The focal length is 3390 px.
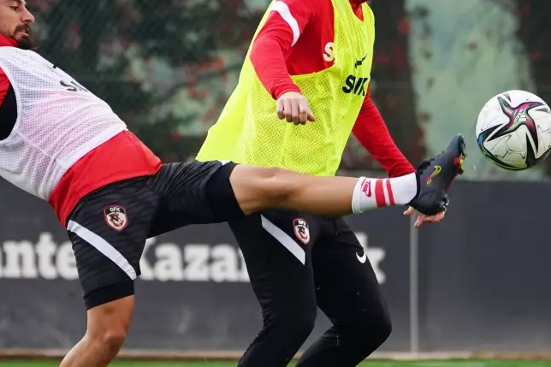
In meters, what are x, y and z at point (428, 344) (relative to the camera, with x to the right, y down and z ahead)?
(1.34, 1.42, 29.84)

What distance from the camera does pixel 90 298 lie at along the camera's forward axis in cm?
1203

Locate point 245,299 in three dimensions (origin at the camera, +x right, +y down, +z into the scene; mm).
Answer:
(-258, 988, 28783)

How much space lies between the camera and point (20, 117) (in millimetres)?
12525

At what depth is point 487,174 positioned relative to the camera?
3094 cm

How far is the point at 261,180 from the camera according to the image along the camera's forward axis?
1198 cm

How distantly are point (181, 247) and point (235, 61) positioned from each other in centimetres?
252

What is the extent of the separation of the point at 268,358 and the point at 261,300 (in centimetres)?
26

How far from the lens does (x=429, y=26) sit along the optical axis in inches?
1245

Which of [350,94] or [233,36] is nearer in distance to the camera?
[350,94]

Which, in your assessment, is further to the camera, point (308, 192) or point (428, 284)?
point (428, 284)

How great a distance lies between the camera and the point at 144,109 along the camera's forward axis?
2979cm

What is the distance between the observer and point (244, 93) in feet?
43.1

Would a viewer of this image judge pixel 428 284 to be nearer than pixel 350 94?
No

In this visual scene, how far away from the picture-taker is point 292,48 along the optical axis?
1286 centimetres

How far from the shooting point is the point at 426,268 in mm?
29777

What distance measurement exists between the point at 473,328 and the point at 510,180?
4.66 feet

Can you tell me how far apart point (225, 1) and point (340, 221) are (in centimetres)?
1726

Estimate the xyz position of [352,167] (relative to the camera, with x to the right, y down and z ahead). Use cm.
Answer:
(69, -15, 3041)

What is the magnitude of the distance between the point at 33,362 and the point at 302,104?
16806 mm

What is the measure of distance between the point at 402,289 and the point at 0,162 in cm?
1699
